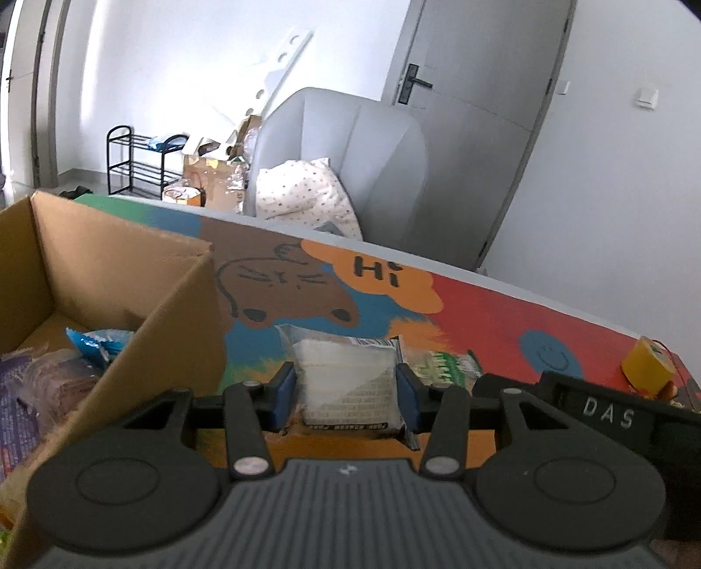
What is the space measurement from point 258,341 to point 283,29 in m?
1.816

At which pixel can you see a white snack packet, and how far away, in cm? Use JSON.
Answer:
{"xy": [348, 383], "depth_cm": 13.7}

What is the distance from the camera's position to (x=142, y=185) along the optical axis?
1874 millimetres

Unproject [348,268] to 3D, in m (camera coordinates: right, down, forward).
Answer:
(0.001, -0.026, 0.349)

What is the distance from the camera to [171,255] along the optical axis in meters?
0.137

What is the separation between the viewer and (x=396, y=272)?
0.367m

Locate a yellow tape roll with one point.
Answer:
(649,366)

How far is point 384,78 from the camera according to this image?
143.9 cm

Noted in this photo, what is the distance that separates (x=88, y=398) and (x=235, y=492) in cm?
5.4

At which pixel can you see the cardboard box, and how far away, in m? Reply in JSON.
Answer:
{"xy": [175, 314], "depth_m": 0.110}

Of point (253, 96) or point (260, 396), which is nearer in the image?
point (260, 396)

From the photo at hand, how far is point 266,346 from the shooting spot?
235mm

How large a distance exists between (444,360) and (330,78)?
1.717m

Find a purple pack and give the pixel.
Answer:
(22, 412)

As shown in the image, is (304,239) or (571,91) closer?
(304,239)

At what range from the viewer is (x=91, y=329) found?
17.9 cm

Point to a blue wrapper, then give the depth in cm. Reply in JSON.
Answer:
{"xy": [94, 344], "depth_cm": 12.7}

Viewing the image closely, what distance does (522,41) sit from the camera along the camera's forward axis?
3.827ft

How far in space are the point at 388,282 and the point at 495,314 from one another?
0.131m

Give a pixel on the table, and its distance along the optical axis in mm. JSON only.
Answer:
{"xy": [504, 319], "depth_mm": 347}

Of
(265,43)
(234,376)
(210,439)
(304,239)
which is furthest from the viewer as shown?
(265,43)

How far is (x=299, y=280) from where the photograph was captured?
1.019ft

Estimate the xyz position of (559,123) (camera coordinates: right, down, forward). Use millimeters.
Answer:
(1075, -859, 1222)
